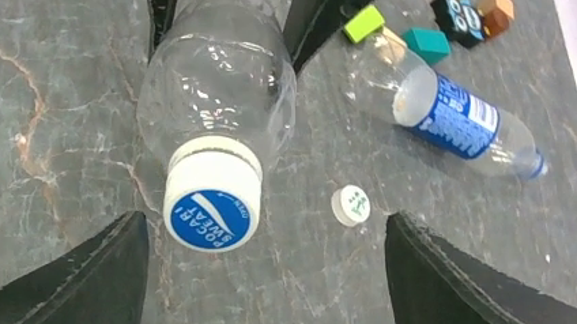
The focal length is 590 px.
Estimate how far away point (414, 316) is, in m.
0.116
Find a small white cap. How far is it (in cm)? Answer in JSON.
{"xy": [349, 200], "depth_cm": 44.7}
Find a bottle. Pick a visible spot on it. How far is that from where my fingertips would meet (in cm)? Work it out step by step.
Where the fingertips would meet: at (265, 218), depth: about 15.0 cm
Bottle: at (217, 95), depth: about 20.2 cm
Forward = object depth - fingertip depth = 20.2 - 15.0 = 5.2 cm
Right of the fingertips: about -1.7 cm
Down from the fingertips: about -3.6 cm
Total distance = sqrt(forward^2 + right^2 + down^2) = sqrt(5.2^2 + (-1.7)^2 + (-3.6)^2) = 6.5 cm
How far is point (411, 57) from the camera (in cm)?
50.6
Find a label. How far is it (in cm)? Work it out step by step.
Pixel: (460, 123)
Opposite edges: (445, 148), (472, 96)
Size in the image = sqrt((472 - 445)^2 + (148 - 96)^2) = 59 px
Physical size: about 5.0 cm
Distance = focal length * physical size / size in the image = 590 * 5.0 / 59 = 50.0 cm
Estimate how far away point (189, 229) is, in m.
0.180
